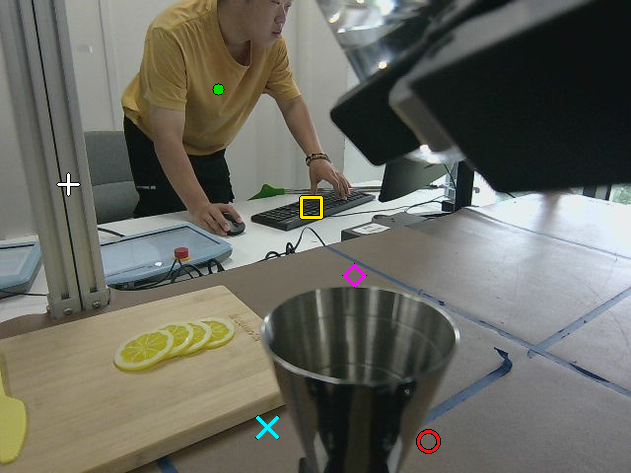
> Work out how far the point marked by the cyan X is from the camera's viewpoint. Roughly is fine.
40 cm.
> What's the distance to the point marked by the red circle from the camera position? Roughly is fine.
39 cm.
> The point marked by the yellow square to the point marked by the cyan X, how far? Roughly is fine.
100 cm.
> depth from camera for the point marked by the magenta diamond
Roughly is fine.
70 cm.
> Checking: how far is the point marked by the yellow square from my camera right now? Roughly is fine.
136 cm.
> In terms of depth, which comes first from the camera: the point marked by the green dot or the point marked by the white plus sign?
The point marked by the white plus sign.
